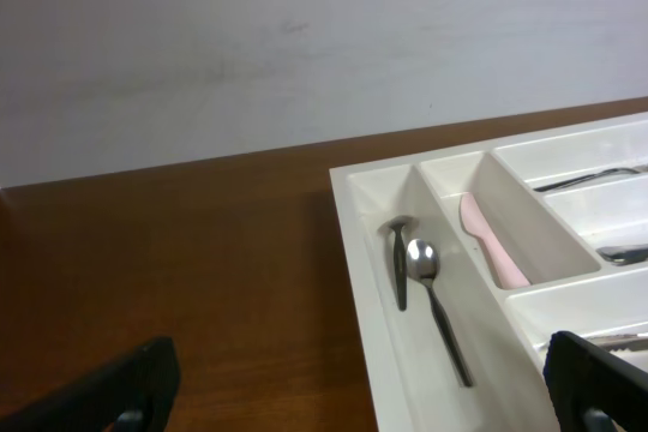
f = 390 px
Along the tool axis, the spoon @ (420, 251) sits beyond the tool tip by 21.8 cm.
Measured against the claw, the spoon @ (420, 251) lies right.
The gripper's remaining advance to be level with the pale pink plastic knife is 20.2 cm.
Measured against the claw, the pale pink plastic knife lies right.
